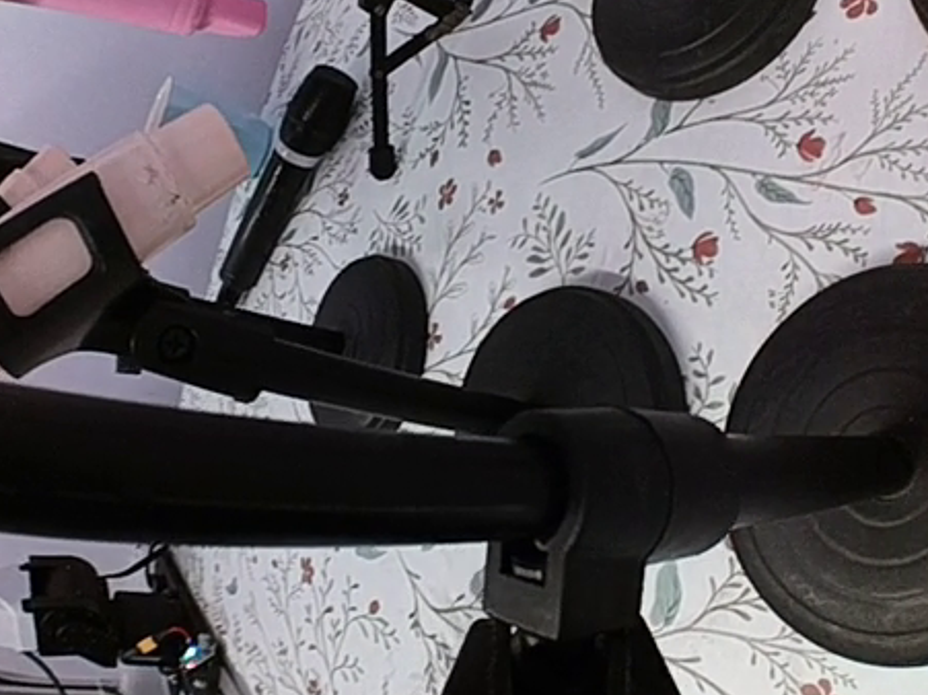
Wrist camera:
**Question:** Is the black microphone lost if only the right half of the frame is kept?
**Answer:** yes

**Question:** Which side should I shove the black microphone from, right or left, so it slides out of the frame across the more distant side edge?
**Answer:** left

